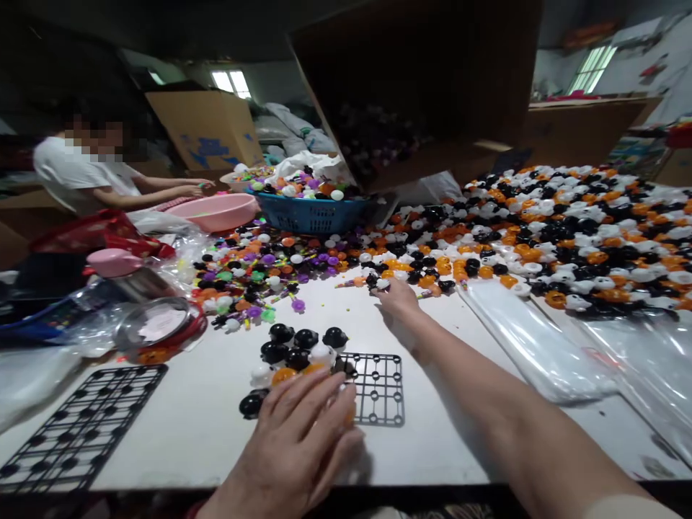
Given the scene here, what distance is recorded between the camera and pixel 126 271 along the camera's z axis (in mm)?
508

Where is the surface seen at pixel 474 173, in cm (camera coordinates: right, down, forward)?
(57.8, -51.2, 98.5)

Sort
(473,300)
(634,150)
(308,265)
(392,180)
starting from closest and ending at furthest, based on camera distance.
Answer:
(473,300)
(308,265)
(392,180)
(634,150)

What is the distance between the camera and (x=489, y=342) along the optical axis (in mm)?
431

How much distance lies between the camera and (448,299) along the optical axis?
1.778 feet

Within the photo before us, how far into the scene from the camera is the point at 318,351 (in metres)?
0.33

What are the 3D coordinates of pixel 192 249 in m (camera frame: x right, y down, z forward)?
(-0.489, -0.042, 0.780)

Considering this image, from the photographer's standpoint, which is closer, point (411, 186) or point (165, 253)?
point (165, 253)

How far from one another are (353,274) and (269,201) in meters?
0.36

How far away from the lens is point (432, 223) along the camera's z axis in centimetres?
73.3

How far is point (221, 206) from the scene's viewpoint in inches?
37.84

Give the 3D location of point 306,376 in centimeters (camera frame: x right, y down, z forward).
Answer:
(-4.1, 16.6, 24.7)

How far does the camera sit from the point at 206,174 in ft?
6.21

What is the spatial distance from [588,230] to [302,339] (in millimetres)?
846

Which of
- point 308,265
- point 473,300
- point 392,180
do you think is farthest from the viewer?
point 392,180

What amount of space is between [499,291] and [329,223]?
501mm

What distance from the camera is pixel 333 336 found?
358 millimetres

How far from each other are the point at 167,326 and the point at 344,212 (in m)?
0.55

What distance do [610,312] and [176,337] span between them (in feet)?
2.98

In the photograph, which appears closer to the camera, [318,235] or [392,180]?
[318,235]

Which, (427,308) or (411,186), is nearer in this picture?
(427,308)

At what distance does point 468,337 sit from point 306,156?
1.37 meters

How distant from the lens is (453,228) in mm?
724
